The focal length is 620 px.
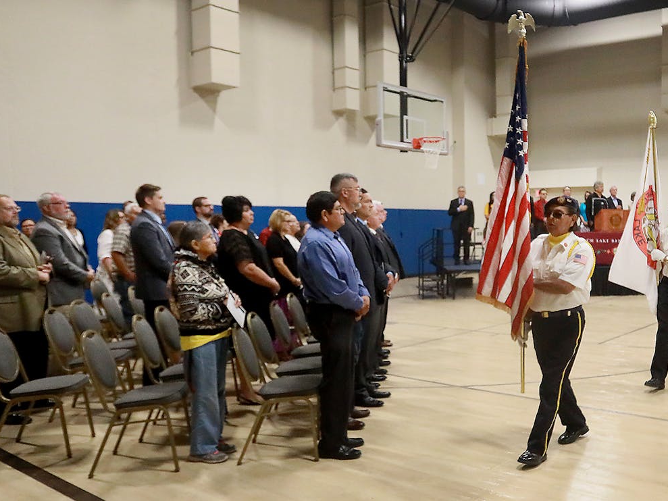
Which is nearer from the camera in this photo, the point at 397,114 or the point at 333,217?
the point at 333,217

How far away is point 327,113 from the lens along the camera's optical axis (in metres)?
13.6

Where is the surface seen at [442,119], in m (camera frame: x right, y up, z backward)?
(2.58, 3.09, -14.53)

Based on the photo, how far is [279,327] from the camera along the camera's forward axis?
5.02 meters

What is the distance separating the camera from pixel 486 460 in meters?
3.67

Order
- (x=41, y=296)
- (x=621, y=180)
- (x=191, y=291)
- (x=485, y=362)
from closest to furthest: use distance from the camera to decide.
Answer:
(x=191, y=291) < (x=41, y=296) < (x=485, y=362) < (x=621, y=180)

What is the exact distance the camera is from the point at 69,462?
152 inches

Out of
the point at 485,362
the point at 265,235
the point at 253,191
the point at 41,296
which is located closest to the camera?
the point at 41,296

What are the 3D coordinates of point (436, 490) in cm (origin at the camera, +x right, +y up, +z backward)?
(55, -128, -327)

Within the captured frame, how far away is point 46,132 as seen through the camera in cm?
944

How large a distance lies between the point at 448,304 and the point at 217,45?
6079 millimetres

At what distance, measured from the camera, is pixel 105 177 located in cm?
1009

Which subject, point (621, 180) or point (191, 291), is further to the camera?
point (621, 180)

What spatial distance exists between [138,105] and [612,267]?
8063 mm

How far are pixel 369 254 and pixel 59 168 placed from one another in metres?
6.79

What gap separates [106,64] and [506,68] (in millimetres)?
11227

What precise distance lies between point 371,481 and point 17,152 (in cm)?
784

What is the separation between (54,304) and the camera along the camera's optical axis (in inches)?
219

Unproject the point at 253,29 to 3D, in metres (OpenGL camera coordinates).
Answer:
(-1.55, 4.30, -12.22)

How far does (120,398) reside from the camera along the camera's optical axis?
3.63 m

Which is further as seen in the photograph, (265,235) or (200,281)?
(265,235)

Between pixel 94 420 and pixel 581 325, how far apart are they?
3492mm

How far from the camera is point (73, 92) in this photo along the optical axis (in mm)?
9718
